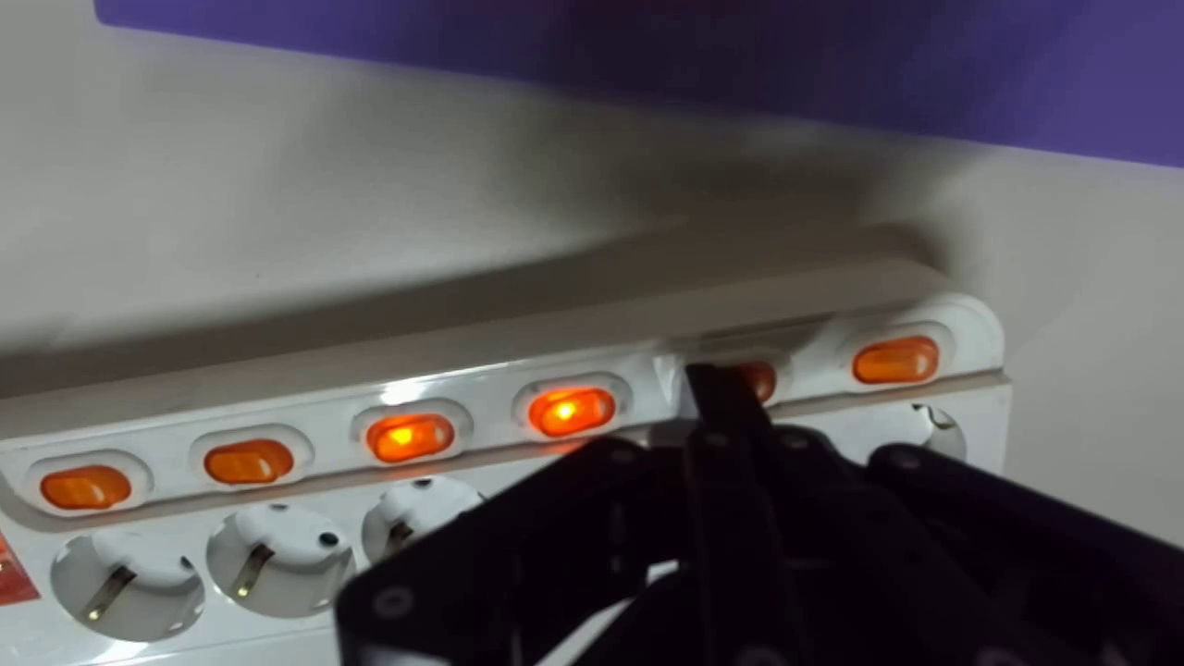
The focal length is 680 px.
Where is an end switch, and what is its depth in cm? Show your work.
Pixel: (896, 359)
Opposite edges: (851, 363), (939, 358)
Size in pixels = √((939 − 851)² + (363 − 358)²) = 88 px
Real size ≈ 2.3 cm
Depth = focal length × real size / size in pixels = 680 × 2.3 / 88 = 17.8 cm
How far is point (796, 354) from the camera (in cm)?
17.1
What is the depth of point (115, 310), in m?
0.191
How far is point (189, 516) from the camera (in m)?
0.174
